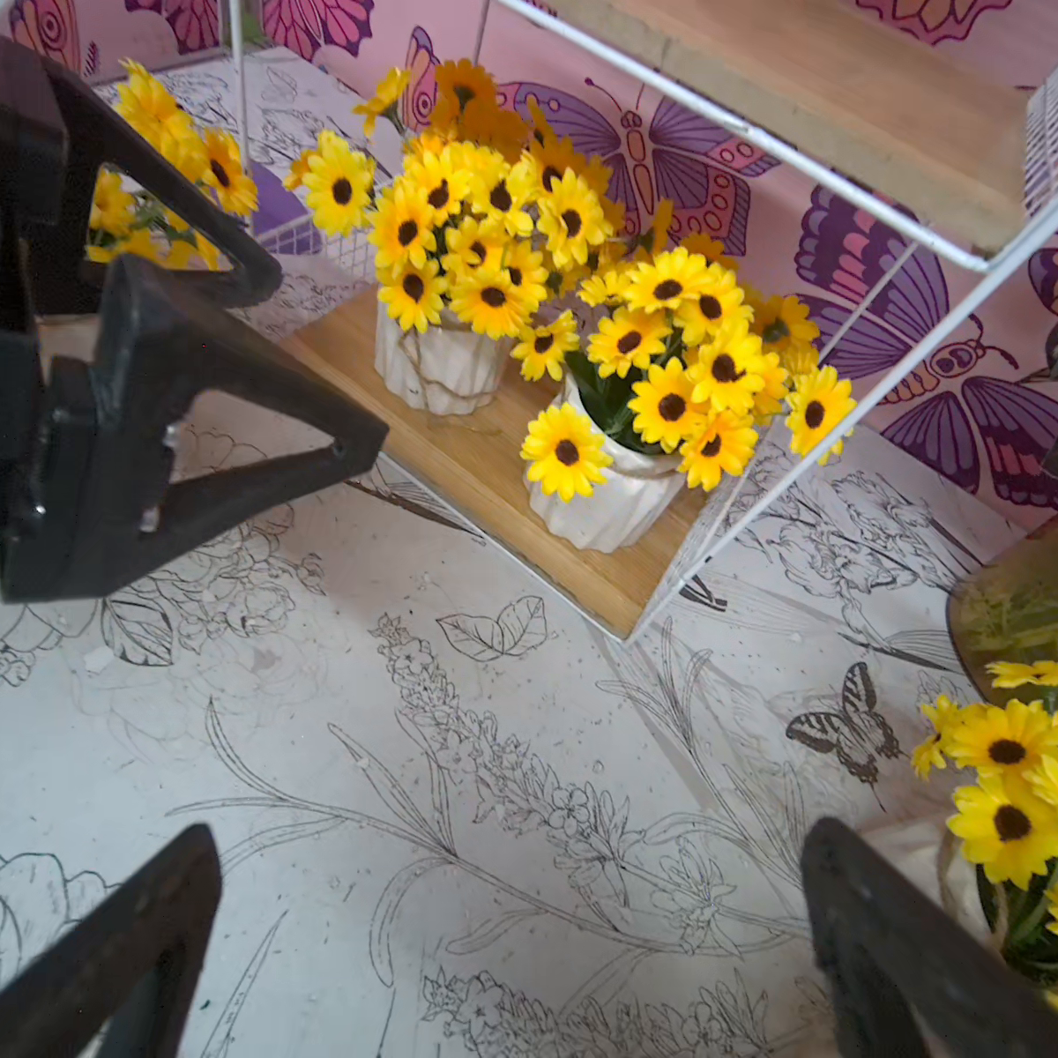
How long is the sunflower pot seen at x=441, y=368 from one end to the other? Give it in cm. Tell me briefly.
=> Along its longest axis, the sunflower pot seen at x=441, y=368 measures 8.1 centimeters.
